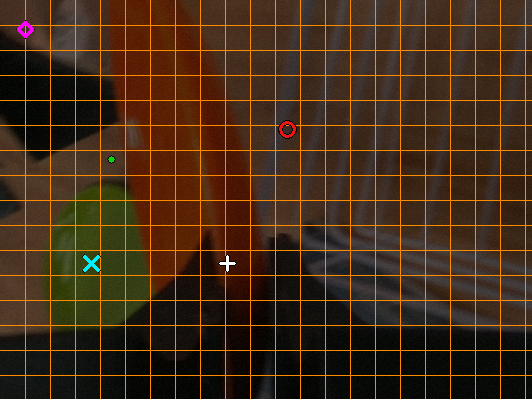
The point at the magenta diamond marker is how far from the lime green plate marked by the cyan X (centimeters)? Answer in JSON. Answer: {"result_cm": 26.0}
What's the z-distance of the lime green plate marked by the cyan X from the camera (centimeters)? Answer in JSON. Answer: {"result_cm": 47.6}
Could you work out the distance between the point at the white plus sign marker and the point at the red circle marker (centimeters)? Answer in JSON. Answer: {"result_cm": 29.5}
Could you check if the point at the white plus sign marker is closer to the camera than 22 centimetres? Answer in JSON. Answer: {"result": true}
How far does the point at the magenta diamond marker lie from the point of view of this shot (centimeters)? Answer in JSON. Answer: {"result_cm": 53.0}
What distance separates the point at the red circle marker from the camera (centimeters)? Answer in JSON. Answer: {"result_cm": 38.7}
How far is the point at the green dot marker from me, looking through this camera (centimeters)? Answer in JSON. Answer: {"result_cm": 49.1}
